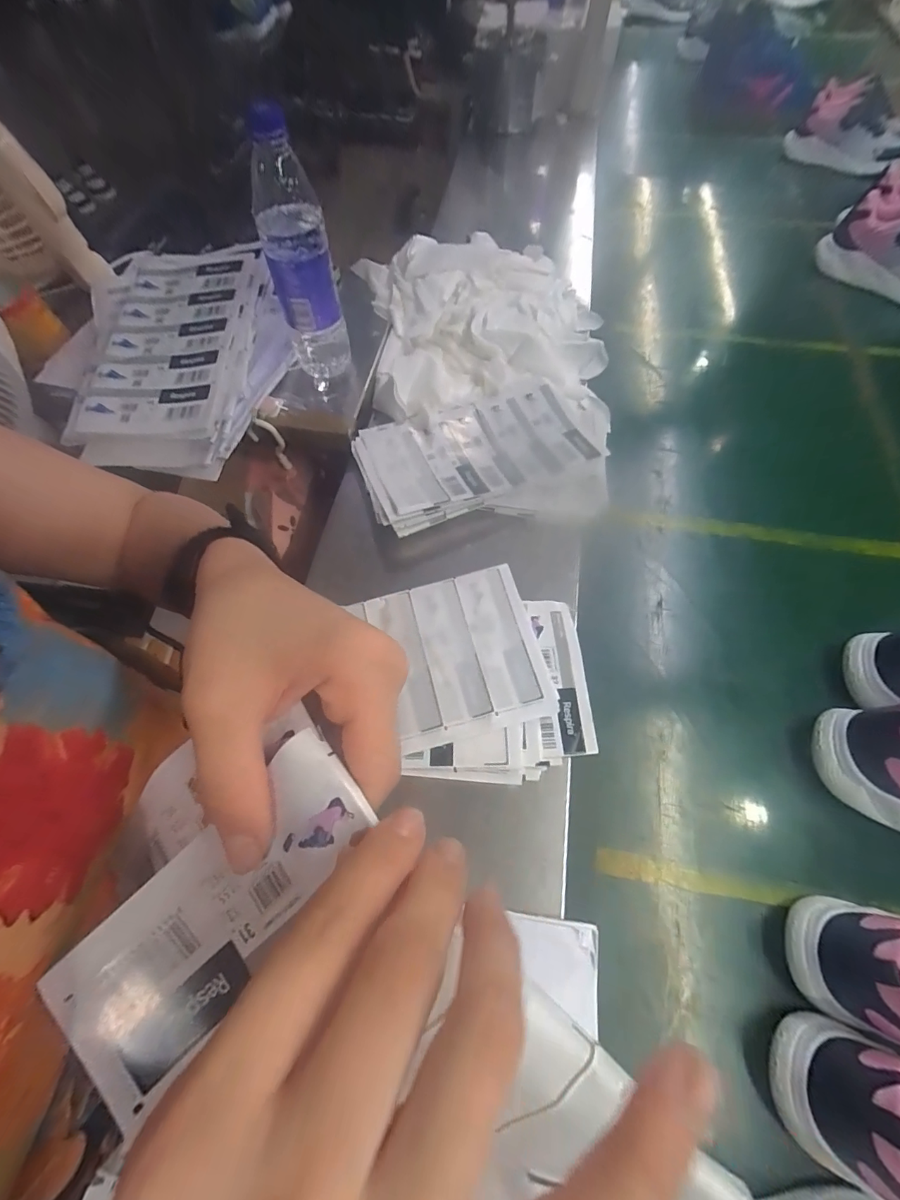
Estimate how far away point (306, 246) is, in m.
0.450
